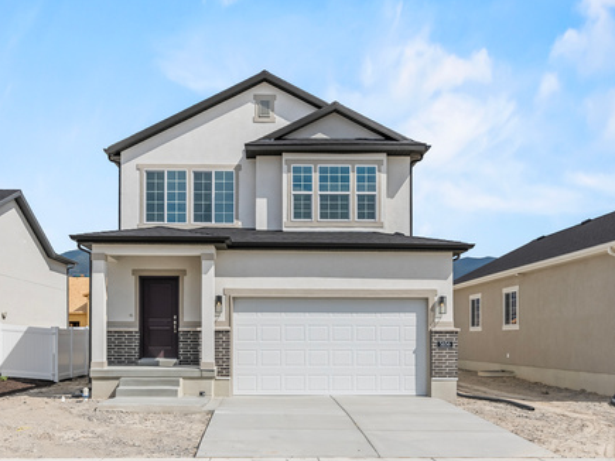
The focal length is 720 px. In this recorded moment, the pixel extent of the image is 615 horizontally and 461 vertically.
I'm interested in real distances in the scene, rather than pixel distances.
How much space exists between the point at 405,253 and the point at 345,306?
1.83 metres

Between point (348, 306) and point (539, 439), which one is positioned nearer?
point (539, 439)

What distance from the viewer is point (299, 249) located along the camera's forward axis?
1654cm

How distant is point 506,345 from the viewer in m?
25.1

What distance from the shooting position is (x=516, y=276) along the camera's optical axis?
2405 centimetres

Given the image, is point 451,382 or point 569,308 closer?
point 451,382

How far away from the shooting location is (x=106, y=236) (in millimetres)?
15793

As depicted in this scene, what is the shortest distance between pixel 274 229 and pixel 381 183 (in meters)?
2.97

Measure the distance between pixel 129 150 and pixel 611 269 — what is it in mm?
12530

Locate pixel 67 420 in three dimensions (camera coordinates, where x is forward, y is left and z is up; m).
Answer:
(12.84, 4.38, -3.47)

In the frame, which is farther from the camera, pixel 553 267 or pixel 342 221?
pixel 553 267

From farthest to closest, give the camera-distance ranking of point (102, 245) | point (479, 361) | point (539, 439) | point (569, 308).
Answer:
point (479, 361)
point (569, 308)
point (102, 245)
point (539, 439)

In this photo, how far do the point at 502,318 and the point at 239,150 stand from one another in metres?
12.0

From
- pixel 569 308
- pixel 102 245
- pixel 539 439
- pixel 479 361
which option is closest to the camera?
pixel 539 439

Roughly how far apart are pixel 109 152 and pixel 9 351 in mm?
6743

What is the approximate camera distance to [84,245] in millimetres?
16568

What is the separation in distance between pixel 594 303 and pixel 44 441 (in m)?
13.9

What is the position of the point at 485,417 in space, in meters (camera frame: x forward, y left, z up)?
(13.97, -3.44, -3.62)

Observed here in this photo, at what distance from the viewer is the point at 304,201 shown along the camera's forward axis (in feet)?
60.2

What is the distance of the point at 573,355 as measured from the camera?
64.8 ft

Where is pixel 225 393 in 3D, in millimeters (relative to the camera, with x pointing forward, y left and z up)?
(16112, 1859, -3699)

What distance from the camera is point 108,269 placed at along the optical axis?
17.1 meters

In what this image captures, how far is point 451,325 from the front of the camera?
54.9ft
